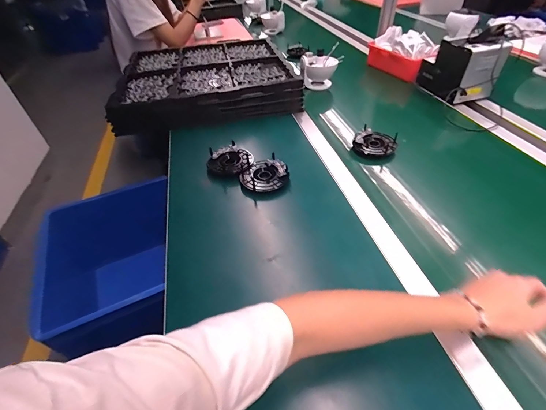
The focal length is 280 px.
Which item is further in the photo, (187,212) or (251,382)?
(187,212)

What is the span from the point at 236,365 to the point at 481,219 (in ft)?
2.27

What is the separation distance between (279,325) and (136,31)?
4.540 ft

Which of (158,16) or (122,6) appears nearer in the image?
(122,6)

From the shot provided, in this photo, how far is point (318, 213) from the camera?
0.57 metres

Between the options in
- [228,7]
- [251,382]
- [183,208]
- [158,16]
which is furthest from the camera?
[228,7]

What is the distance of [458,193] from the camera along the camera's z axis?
677 millimetres

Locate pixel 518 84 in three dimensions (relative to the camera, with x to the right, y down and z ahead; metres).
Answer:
(0.864, -0.423, 1.001)

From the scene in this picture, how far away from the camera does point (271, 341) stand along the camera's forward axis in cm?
24.2

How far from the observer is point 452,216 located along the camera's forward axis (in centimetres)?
67.3

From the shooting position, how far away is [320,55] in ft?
2.97

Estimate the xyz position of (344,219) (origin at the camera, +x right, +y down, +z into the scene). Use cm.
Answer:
(13.7, 2.8, 54.6)

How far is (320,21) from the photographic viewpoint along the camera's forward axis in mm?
2021

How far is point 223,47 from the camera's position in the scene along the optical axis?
1063 millimetres

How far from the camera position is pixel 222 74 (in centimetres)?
88.8

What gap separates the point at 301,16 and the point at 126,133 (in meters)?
1.74

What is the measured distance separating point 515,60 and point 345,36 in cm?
139.9

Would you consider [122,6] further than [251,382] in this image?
Yes

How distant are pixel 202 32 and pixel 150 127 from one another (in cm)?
101.1

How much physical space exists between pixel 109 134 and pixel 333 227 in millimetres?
2008

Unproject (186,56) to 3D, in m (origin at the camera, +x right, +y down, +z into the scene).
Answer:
(-0.309, -0.528, 1.015)

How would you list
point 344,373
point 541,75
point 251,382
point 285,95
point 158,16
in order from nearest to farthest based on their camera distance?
1. point 251,382
2. point 344,373
3. point 285,95
4. point 541,75
5. point 158,16

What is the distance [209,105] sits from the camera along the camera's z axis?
75.9 centimetres
